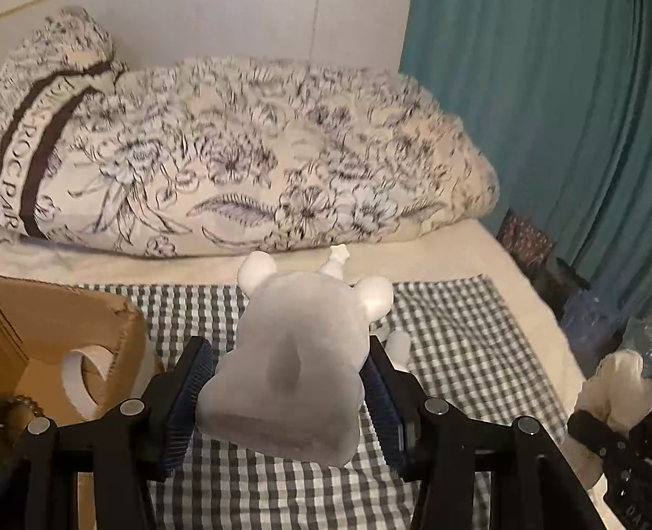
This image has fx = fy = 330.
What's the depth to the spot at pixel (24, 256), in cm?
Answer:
Approximately 43.9 cm.
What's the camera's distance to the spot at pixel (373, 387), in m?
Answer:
0.095 m or so.
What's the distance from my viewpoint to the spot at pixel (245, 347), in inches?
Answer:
It's 3.5 in away.
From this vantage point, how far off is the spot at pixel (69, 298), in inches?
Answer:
The depth is 9.2 in.
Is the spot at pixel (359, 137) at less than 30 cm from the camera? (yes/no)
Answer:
no
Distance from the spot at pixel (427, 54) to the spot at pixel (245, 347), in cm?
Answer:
Somewhere around 137.6 cm.
